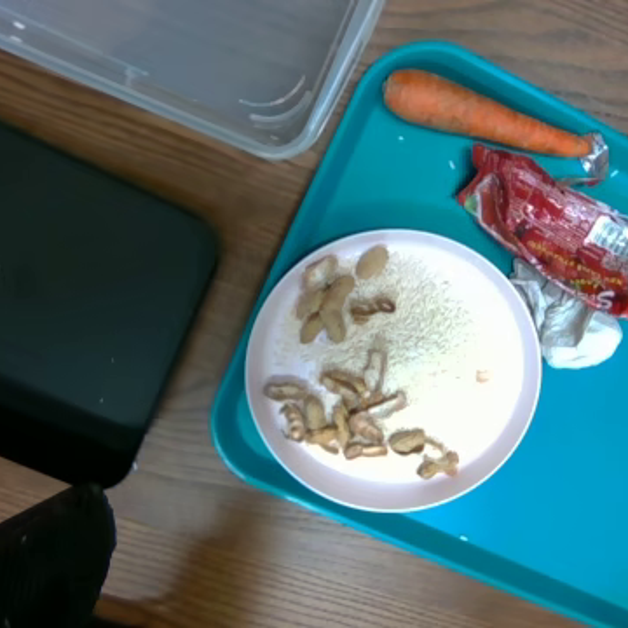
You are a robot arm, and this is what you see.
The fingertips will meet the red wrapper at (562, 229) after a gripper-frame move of 110 mm right, 33 mm down and 265 mm forward.
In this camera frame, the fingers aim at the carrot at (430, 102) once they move up.
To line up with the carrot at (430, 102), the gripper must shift right.
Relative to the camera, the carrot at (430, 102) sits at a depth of 319 mm.
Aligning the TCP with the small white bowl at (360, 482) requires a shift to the left.
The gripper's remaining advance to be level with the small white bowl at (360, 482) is 224 mm.
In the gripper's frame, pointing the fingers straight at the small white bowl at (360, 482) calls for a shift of 16 mm left and 198 mm down.
